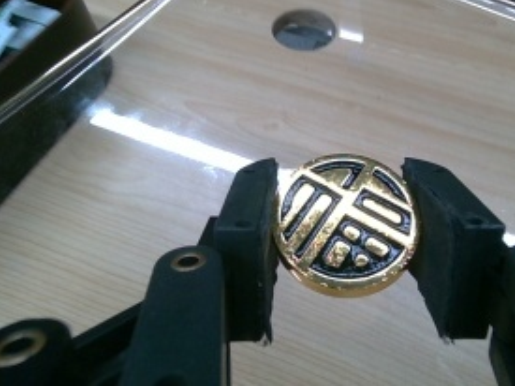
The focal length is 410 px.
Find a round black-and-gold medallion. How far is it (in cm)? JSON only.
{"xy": [345, 237], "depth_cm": 8.6}
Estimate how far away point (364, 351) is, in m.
0.195
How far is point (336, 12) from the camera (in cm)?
33.4
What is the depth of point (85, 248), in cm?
22.0
